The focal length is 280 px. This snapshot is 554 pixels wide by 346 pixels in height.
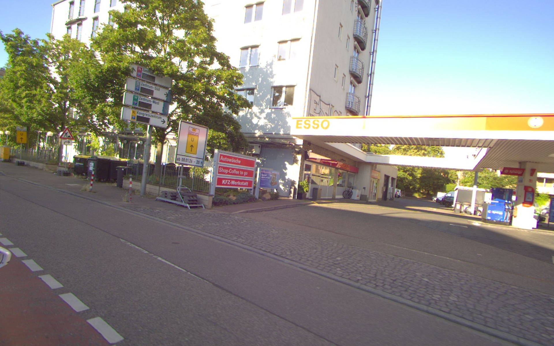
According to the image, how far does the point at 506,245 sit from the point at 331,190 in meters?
12.5

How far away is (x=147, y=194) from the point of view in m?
12.8

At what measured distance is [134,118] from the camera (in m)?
11.6

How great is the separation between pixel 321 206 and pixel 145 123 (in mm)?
9328

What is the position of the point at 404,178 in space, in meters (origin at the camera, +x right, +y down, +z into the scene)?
(27.91, -0.50, 63.15)

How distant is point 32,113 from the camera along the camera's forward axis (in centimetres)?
1941

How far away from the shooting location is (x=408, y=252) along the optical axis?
7087 millimetres

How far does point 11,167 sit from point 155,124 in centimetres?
1646

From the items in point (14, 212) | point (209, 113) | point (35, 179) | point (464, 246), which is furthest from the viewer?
point (35, 179)

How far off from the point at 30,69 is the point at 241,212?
20859 mm

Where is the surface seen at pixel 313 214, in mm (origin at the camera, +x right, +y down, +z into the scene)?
(1509, 1401, 12307)

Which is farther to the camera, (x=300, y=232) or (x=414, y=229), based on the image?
(x=414, y=229)

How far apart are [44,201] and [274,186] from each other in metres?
9.36

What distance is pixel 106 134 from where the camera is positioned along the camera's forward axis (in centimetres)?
2741

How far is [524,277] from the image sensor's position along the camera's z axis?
591 cm

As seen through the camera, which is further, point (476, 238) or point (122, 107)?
point (122, 107)

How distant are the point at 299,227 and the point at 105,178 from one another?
13.0m

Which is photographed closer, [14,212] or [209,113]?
[14,212]

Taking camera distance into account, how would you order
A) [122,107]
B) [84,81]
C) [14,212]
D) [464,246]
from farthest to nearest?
[122,107]
[84,81]
[464,246]
[14,212]

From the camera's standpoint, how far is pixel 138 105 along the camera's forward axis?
45.7ft

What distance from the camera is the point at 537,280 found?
5.83 metres

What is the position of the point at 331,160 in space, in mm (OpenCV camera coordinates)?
(3780, -1358, 20134)

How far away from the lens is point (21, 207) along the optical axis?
299 inches
